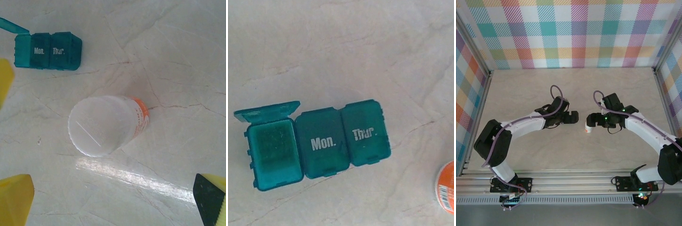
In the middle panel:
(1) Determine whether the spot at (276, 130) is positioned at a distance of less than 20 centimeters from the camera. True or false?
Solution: True
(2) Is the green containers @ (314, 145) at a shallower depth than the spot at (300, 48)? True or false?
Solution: True
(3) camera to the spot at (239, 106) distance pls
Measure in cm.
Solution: About 15.2 centimeters
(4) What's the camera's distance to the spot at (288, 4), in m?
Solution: About 0.167 meters
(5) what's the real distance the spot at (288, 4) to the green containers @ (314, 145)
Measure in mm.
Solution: About 103 millimeters
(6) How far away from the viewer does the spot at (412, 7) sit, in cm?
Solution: About 19.9 centimeters
